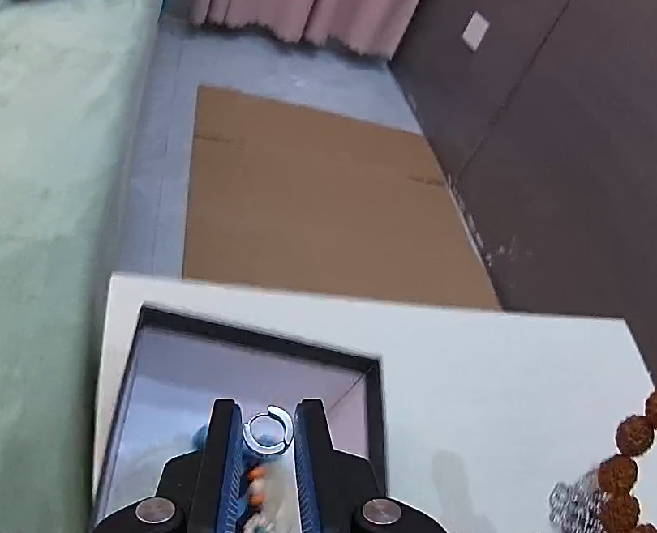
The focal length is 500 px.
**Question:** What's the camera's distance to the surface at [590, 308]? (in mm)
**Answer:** 847 millimetres.

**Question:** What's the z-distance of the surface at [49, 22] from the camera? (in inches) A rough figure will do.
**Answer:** 17 inches.

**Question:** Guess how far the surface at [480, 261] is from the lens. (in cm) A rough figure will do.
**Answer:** 116 centimetres.

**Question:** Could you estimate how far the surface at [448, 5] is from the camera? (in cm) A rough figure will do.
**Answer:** 138 centimetres.

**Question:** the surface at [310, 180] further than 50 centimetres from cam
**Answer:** Yep.

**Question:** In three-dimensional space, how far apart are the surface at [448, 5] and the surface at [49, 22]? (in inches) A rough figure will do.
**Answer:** 51 inches.

